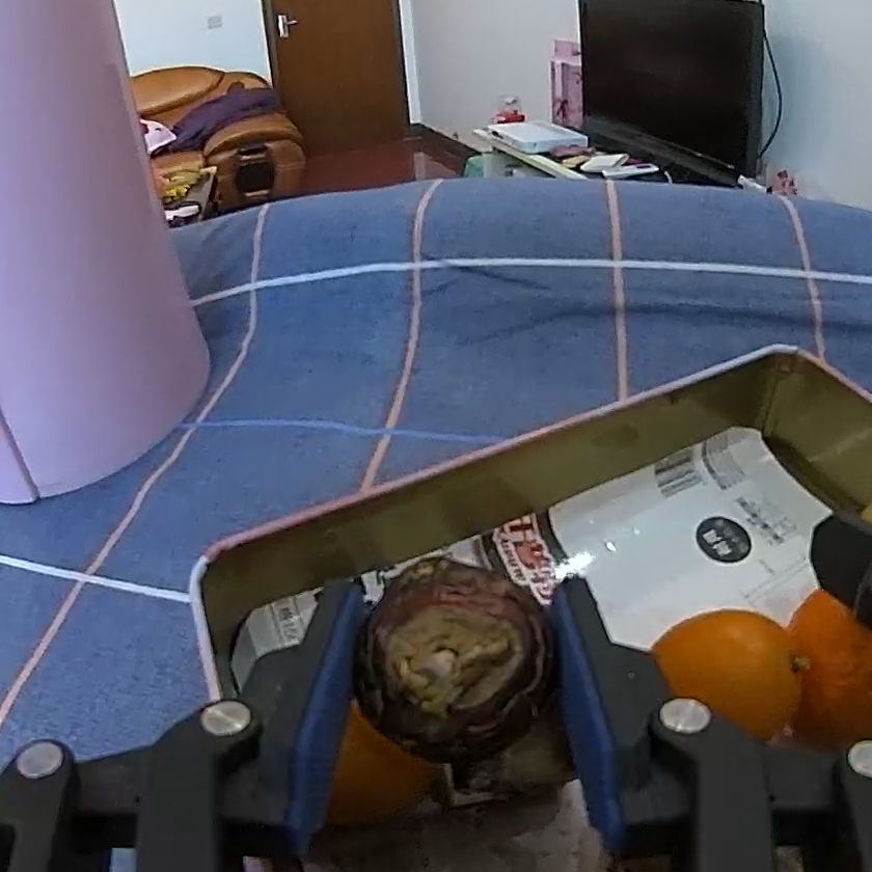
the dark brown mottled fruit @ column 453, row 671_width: 34 mm
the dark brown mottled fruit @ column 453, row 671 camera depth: 98 mm
